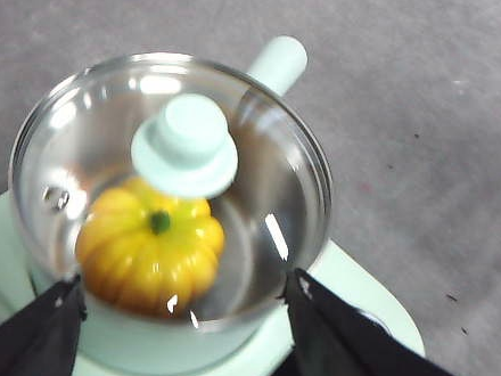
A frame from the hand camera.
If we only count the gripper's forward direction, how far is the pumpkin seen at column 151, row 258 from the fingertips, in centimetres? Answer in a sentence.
Along the tool axis, the pumpkin seen at column 151, row 258 sits beyond the tool tip by 12.8 centimetres.
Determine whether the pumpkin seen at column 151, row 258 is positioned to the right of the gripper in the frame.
no
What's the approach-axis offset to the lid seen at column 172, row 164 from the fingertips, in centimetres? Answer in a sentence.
The remaining forward travel before the fingers are even with the lid seen at column 172, row 164 is 11.1 centimetres.
